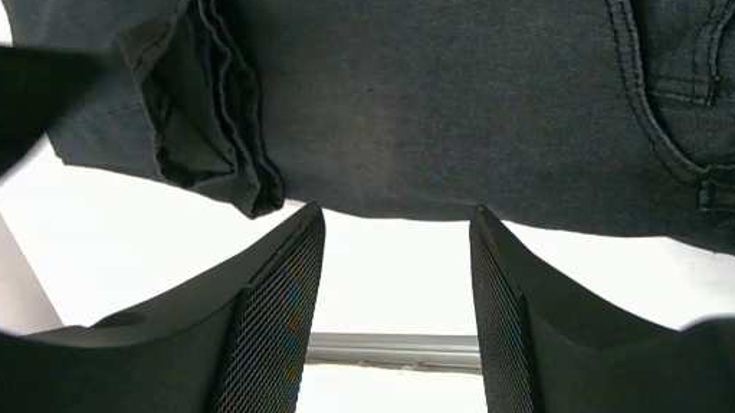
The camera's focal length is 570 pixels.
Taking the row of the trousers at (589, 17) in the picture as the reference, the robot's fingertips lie below it.
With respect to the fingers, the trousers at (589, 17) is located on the right.
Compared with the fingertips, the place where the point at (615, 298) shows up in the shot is lower.
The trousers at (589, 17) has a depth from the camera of 23 centimeters.
